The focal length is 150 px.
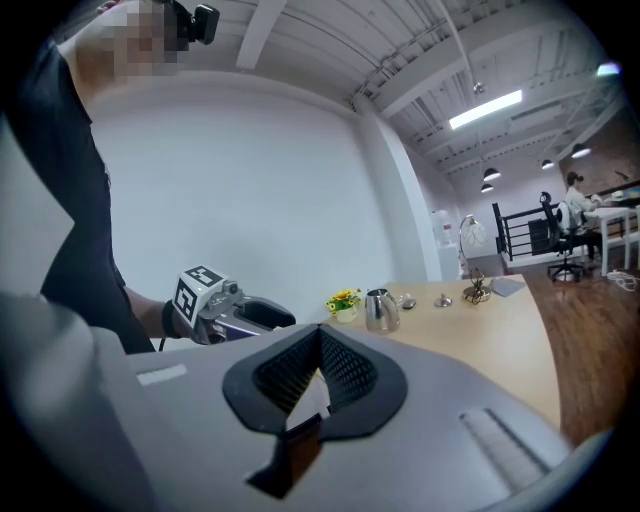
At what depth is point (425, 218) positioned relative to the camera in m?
1.45

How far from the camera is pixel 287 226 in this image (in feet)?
2.84

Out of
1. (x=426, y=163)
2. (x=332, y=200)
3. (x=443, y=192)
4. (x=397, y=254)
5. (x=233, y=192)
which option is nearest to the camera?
(x=233, y=192)

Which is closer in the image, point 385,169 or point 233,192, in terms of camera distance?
point 233,192

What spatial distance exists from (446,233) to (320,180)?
1.73 m

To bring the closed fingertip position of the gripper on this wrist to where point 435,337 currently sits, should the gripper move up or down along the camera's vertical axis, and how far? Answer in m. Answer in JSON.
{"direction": "down", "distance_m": 0.261}

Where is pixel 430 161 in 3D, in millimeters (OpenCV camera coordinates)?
(3117, -2616, 3359)

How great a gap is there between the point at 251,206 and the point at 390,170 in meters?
1.35

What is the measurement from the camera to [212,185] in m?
0.66

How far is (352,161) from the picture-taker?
1297mm

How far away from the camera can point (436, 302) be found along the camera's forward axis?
65.6 cm

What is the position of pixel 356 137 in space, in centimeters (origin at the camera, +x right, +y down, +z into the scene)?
(39.7, -129.7, 142.9)

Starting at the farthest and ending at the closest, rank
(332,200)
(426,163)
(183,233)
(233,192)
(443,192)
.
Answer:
(443,192)
(426,163)
(332,200)
(233,192)
(183,233)

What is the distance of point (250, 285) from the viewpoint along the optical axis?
0.71 metres

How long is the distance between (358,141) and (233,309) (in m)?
1.89

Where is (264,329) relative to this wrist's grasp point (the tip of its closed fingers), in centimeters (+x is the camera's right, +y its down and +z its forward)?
(-7.0, 5.0, 7.8)

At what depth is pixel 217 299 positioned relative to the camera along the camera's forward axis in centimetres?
20.5

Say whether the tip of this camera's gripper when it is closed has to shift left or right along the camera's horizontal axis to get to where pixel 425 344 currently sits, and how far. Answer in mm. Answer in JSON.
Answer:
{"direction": "right", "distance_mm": 380}

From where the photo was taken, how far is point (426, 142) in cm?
238.8

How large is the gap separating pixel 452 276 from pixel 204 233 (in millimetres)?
2442

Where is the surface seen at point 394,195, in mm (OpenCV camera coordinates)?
(729, -574, 1364)

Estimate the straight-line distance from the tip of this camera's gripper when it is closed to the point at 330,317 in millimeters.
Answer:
875

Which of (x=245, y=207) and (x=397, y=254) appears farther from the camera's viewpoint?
(x=397, y=254)

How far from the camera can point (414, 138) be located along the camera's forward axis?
2374 mm

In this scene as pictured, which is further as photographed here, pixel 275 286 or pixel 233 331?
pixel 275 286

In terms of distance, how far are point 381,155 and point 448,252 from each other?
141.1 centimetres

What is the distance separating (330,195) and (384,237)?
0.66 meters
